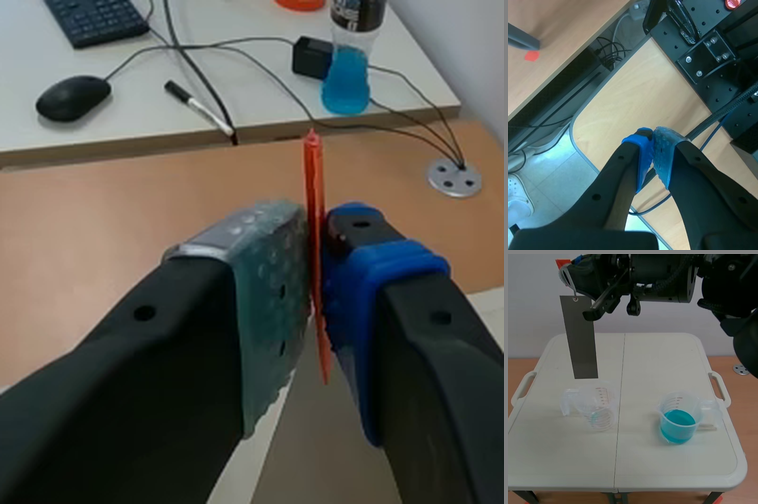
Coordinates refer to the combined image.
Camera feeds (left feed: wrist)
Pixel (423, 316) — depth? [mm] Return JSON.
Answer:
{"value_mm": 91}
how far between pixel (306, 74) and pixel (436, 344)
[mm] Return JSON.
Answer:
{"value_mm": 1030}
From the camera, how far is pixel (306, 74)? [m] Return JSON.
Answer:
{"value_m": 1.076}
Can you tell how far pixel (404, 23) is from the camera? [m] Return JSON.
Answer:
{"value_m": 1.242}
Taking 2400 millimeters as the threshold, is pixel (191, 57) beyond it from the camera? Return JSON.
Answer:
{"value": false}
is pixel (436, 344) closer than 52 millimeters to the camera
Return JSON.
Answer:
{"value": false}
